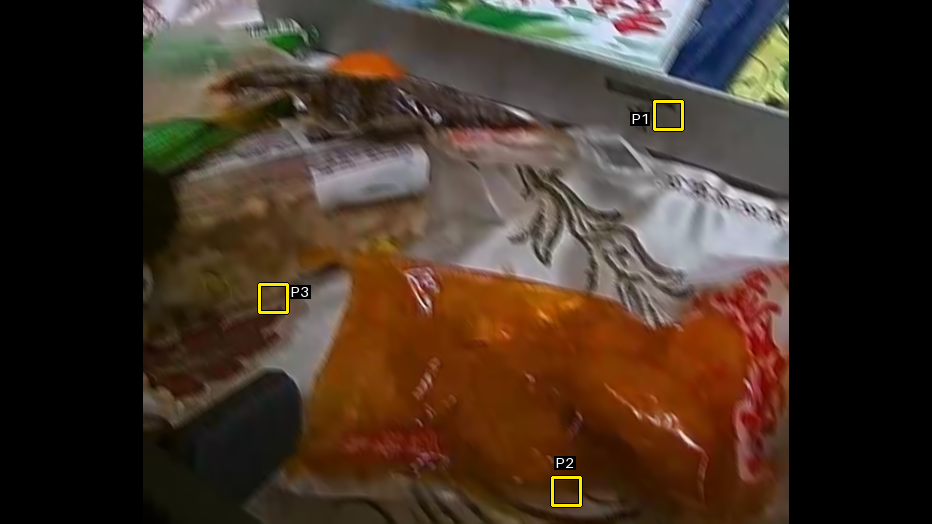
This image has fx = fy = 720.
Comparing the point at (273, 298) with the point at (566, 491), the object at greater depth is the point at (273, 298).
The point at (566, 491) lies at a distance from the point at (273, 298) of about 3.4 in.
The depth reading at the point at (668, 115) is 8.5 in.
